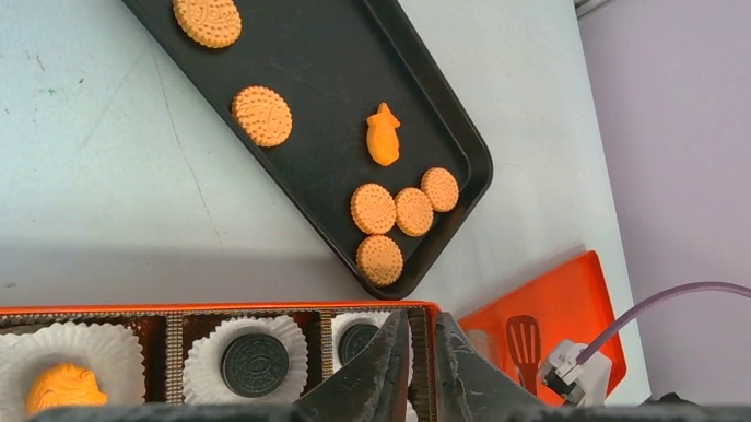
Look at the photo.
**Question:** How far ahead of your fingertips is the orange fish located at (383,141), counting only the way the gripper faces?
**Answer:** 11.5 inches forward.

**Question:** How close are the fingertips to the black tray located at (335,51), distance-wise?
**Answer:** My estimate: 14.7 inches.

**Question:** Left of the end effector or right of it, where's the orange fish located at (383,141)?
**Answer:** It's left for the orange fish located at (383,141).

